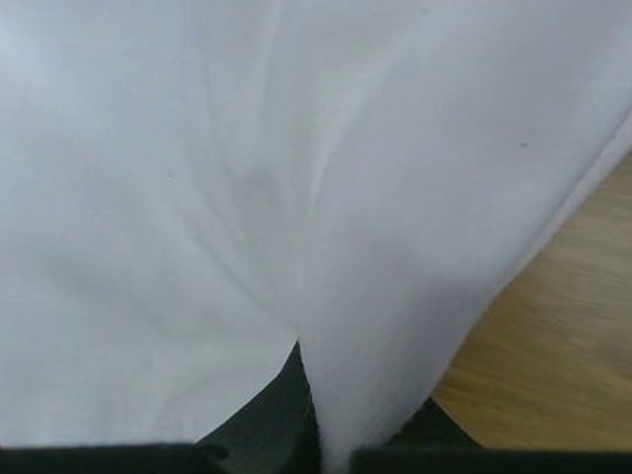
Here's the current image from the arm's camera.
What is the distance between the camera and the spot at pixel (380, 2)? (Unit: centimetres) About 15.5 cm from the camera.
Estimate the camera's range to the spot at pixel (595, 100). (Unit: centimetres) 15.1 cm.
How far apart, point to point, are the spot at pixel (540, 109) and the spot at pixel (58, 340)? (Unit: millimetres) The distance is about 176 mm.
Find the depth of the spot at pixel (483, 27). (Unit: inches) The spot at pixel (483, 27) sits about 6.0 in away.
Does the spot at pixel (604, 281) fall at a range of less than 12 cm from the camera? no
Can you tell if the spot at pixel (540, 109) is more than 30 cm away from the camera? no
